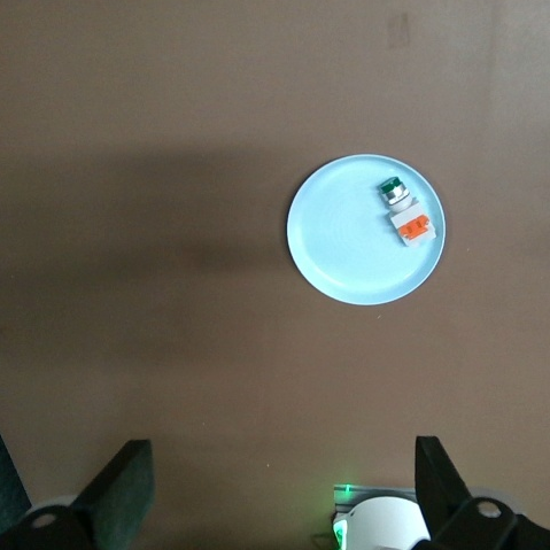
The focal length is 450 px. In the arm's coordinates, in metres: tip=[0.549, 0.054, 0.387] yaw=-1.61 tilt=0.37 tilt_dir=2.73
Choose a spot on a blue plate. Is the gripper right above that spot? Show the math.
Blue plate: pixel (348, 250)
Spot straight below the gripper: (352, 192)
Offset right in the image ≈ -0.004 m
Offset up in the image ≈ -0.071 m
Image right, in the arm's axes = (cos(yaw), sin(yaw)) = (cos(-1.61), sin(-1.61)) = (-0.039, -0.999)
Image up, in the arm's axes = (-sin(yaw), cos(yaw)) = (0.999, -0.039)
Move = offset right × image right + offset up × image up = -0.004 × (-0.039, -0.999) + (-0.071) × (0.999, -0.039) = (-0.071, 0.007) m
Target = tip + move = (0.549, 0.054) + (-0.071, 0.007) = (0.478, 0.061) m
Distance to move = √((-0.071)² + 0.007²) = 0.071 m
Lined up (within 0.02 m)? 0.071 ≥ 0.02, so no
